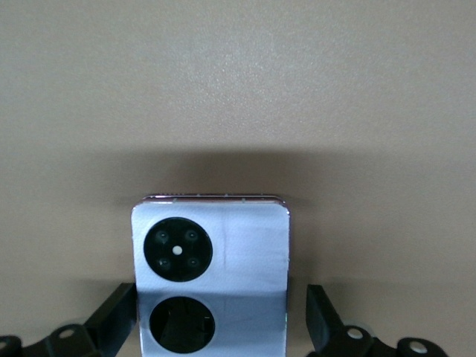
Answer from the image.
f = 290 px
Operator: What's the left-right separation from the fingertips to the lavender phone (mm)?
Robot: 4 to the left
